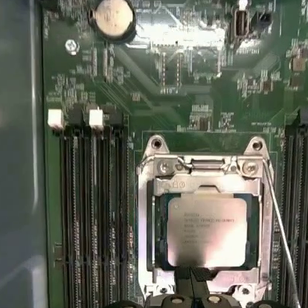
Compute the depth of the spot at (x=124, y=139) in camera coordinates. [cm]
about 16.6 centimetres
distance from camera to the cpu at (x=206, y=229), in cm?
about 15.9 centimetres
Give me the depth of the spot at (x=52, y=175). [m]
about 0.169 metres
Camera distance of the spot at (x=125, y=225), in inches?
about 6.6 inches
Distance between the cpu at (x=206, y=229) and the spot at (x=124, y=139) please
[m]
about 0.067 metres
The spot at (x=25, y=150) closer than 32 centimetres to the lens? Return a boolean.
true
